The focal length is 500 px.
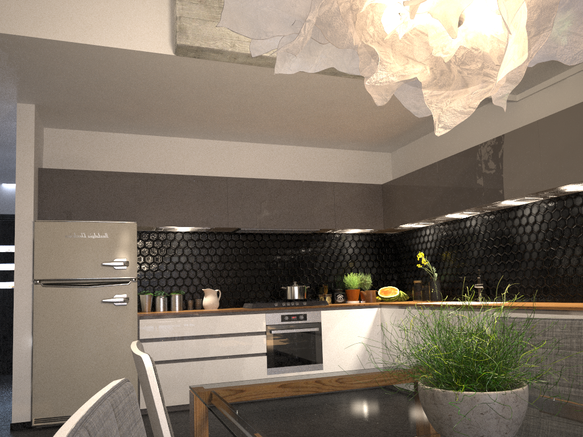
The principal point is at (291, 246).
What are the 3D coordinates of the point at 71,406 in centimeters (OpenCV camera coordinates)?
(-181, 132, 416)

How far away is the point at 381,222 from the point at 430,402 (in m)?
4.74

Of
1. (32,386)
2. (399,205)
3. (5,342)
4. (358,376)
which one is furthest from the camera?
(5,342)

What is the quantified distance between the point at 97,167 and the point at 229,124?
140cm

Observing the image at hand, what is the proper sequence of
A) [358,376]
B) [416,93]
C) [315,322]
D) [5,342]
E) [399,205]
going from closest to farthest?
[416,93], [358,376], [315,322], [399,205], [5,342]

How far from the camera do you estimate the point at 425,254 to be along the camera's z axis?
220 inches

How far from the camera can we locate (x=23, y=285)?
13.8 ft

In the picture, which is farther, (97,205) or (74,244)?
(97,205)

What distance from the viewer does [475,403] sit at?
104 centimetres

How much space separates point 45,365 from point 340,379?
3201 millimetres

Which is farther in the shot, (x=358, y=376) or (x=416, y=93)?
(x=358, y=376)

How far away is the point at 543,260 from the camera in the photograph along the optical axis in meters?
4.08

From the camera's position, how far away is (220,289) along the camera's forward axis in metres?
5.38

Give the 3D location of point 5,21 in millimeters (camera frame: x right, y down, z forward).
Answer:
(-1811, -1421, 3191)

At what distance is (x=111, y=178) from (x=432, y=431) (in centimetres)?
430

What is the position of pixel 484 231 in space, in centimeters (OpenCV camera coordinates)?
(180, -13, 472)

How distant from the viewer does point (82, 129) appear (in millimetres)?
5036

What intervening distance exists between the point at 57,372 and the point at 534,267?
4.03m

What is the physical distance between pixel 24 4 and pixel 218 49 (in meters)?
1.25

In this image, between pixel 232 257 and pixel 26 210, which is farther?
pixel 232 257

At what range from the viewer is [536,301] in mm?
4152

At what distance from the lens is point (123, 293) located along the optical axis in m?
4.39

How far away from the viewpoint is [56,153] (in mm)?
4967
